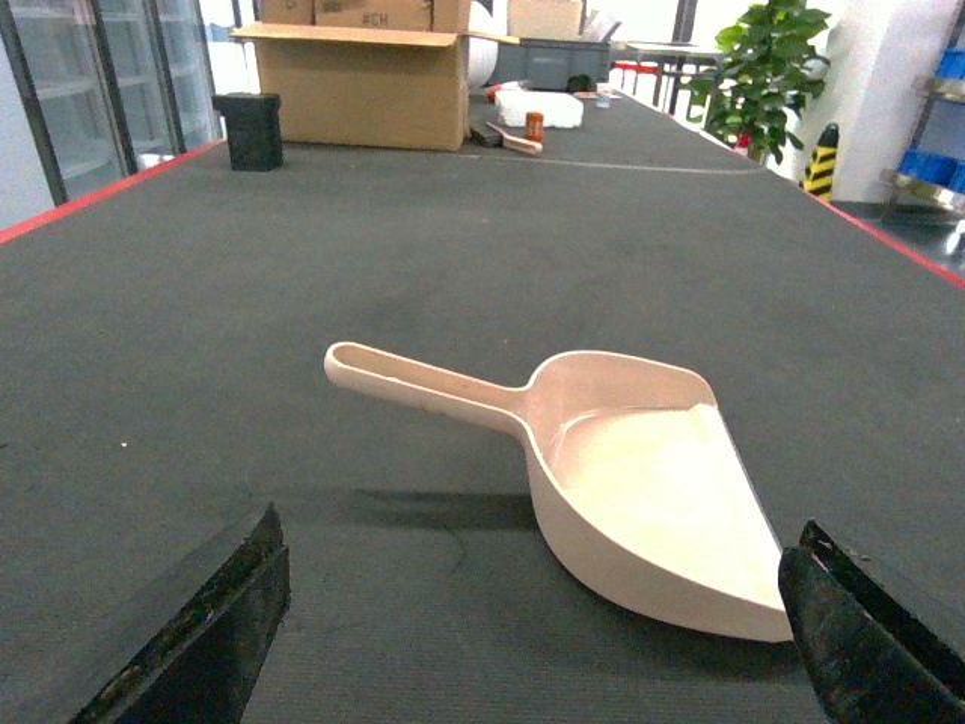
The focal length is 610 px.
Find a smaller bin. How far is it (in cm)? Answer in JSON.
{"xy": [249, 113], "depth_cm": 118.9}
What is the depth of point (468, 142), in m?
1.63
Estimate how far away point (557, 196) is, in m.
1.12
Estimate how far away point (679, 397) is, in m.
0.49
